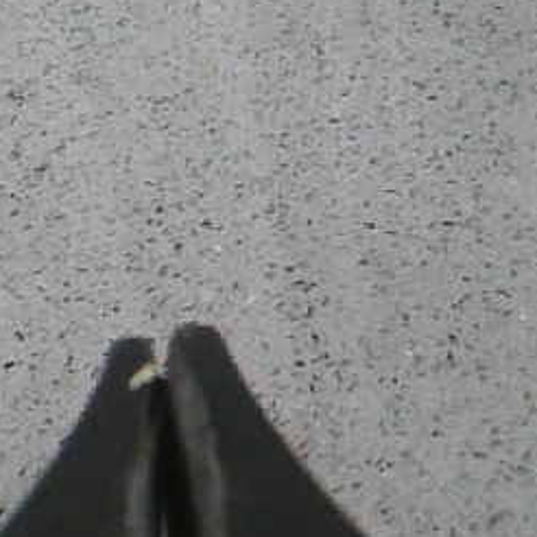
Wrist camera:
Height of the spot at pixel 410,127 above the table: 0 centimetres
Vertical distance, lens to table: 23 centimetres
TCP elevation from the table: 13 centimetres
